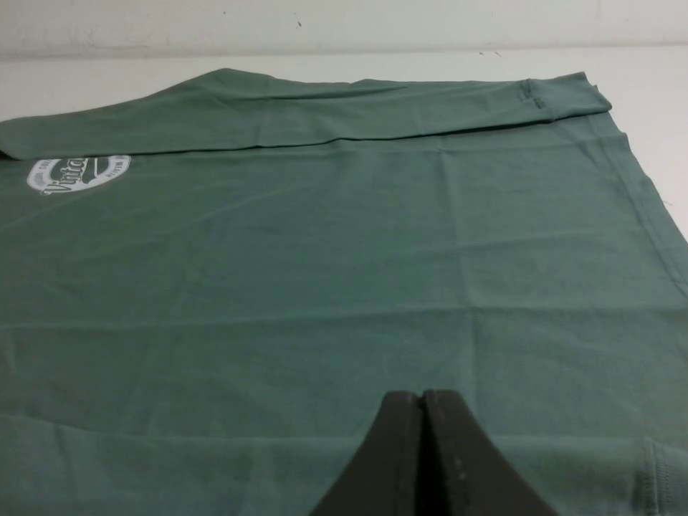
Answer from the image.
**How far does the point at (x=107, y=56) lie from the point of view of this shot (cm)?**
87.4 cm

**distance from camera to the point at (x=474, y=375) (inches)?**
12.9 in

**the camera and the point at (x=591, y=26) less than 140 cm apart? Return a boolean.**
true

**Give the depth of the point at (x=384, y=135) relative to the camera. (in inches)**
23.0 in

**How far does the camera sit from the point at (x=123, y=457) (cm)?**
31.2 cm

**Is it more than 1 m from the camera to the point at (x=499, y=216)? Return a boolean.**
false

